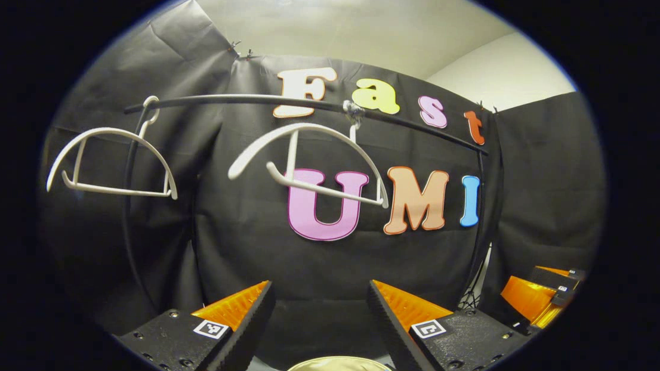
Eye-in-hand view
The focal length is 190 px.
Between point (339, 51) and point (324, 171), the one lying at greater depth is point (339, 51).
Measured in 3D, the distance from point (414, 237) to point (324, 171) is 18.4 in.
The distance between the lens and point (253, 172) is 24.7 in.
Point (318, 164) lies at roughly 26.8 in from the camera.
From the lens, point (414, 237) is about 27.3 in away.
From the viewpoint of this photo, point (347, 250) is 25.5 in away.
